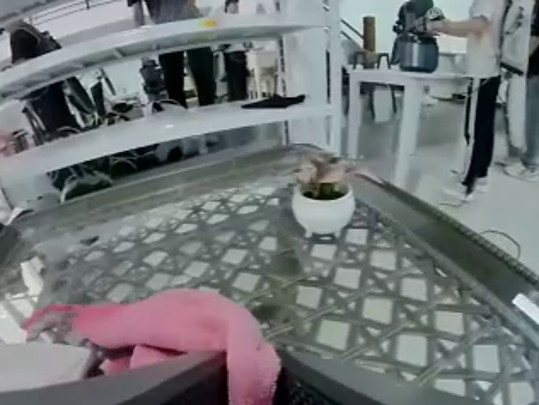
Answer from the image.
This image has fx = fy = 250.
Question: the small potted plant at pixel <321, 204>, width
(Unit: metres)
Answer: 0.057 metres

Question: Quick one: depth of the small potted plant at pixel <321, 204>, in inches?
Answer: 9.2 inches

